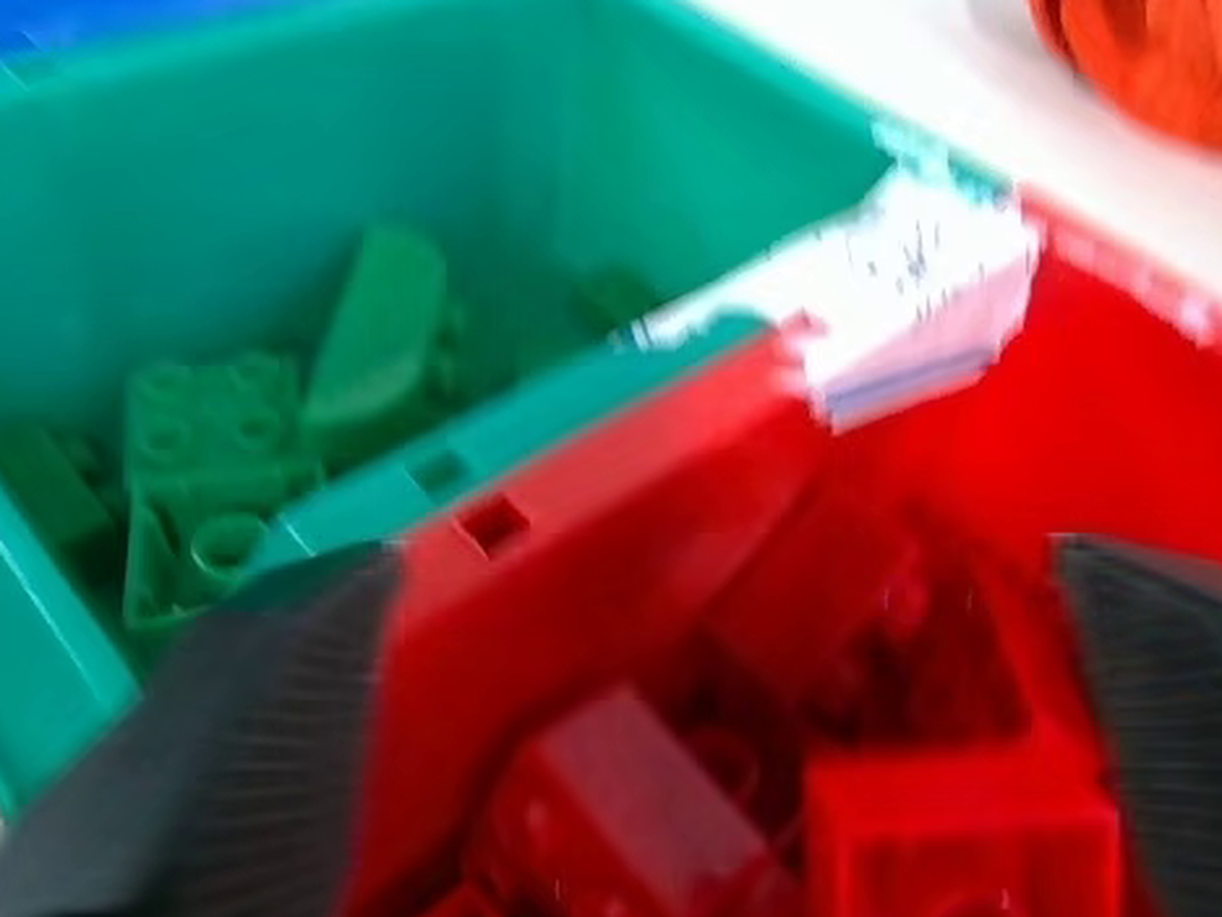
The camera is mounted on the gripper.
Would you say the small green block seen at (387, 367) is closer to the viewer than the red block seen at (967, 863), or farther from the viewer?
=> farther
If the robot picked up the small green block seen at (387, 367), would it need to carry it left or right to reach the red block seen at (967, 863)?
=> right
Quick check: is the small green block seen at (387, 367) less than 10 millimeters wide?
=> nope
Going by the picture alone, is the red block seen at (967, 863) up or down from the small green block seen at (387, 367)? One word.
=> down
